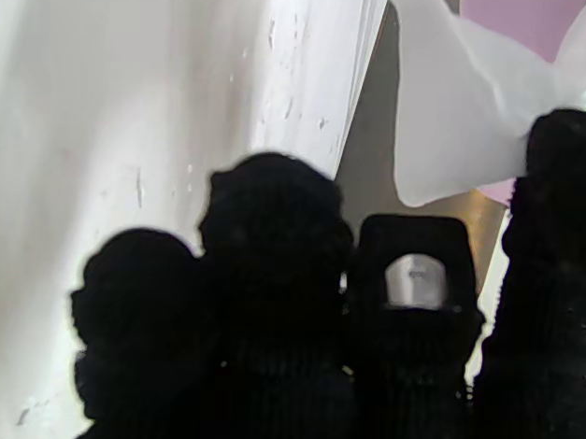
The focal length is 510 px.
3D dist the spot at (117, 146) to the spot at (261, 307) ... 12.3cm
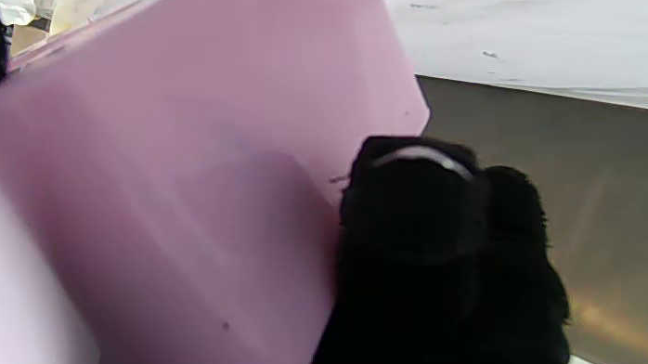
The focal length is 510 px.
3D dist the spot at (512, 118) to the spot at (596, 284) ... 13.9cm
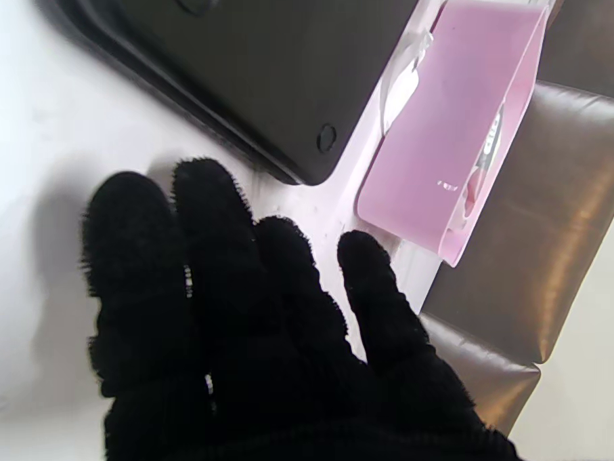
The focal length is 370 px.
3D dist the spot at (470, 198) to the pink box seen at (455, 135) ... 4.0cm
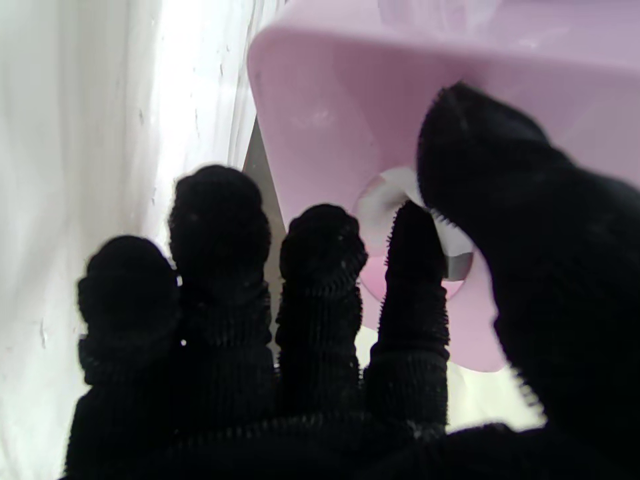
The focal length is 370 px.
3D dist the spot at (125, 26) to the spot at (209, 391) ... 19.4cm
